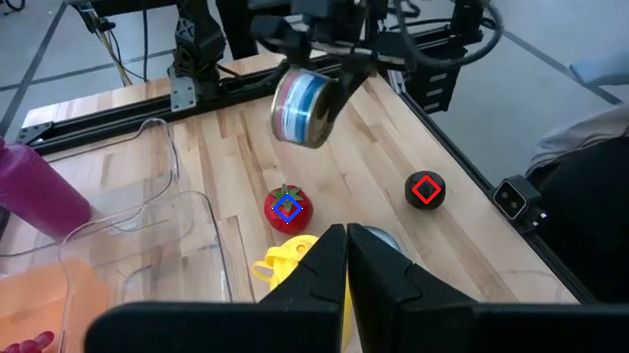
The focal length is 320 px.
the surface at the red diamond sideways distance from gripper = right: 5.4 inches
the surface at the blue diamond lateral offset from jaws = left: 2.0 inches
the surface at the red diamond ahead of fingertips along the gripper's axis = 12.1 inches
